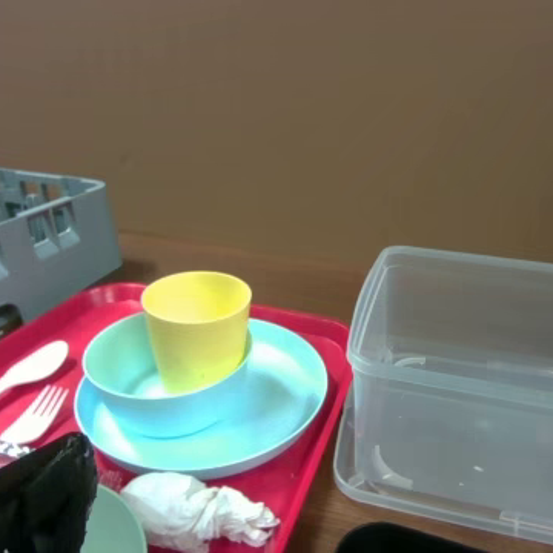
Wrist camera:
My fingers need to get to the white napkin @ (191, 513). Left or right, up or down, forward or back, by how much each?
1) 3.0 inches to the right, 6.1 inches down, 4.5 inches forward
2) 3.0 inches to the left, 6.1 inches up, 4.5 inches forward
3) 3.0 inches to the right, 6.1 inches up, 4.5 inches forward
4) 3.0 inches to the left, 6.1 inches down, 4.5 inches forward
4
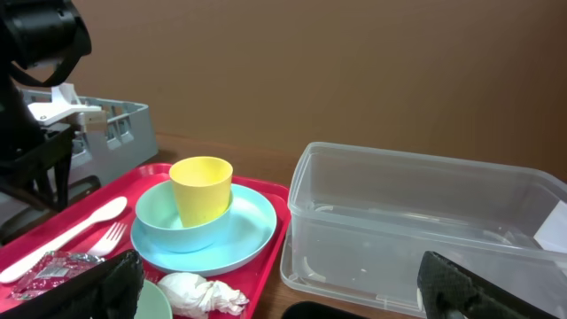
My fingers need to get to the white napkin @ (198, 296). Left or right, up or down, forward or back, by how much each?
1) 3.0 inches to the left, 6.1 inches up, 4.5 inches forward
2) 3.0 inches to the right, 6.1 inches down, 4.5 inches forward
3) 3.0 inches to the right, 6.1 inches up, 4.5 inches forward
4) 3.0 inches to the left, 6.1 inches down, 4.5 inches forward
4
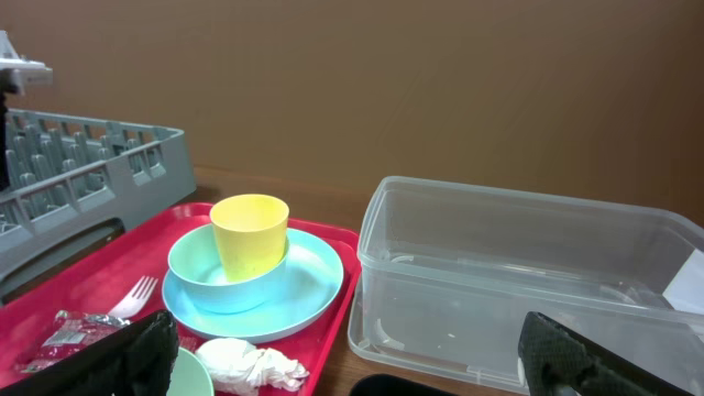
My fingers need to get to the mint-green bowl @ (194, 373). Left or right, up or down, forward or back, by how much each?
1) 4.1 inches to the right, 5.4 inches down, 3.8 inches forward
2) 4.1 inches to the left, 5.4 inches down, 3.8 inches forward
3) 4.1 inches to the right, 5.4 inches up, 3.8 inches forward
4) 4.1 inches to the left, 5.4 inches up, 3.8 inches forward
2
